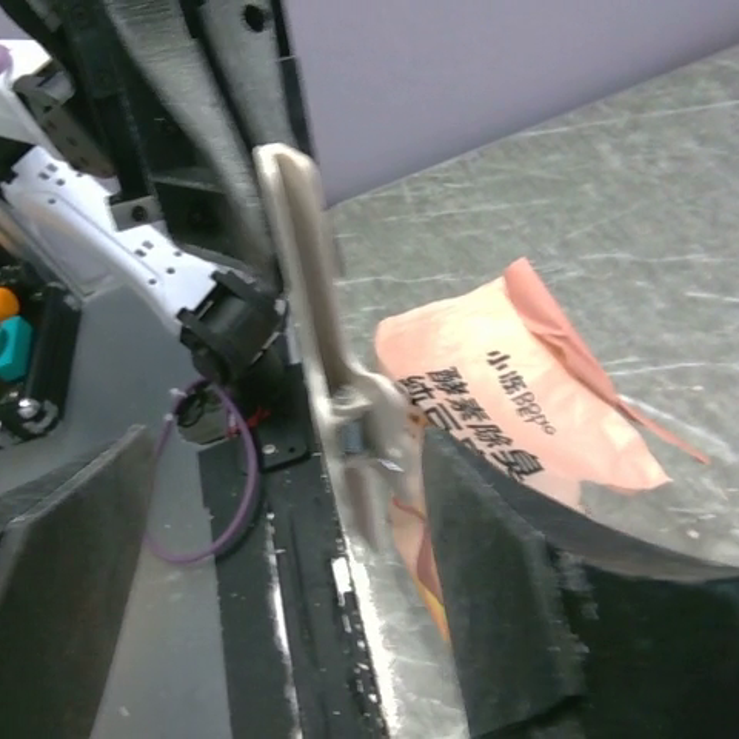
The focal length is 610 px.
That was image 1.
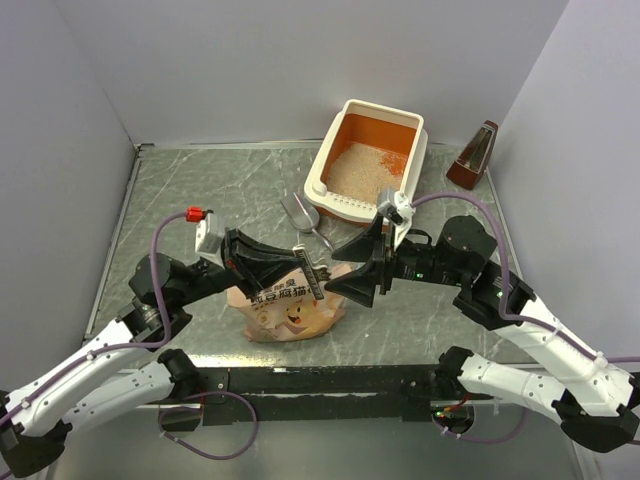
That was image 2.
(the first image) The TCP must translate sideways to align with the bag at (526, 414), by 5 inches right.
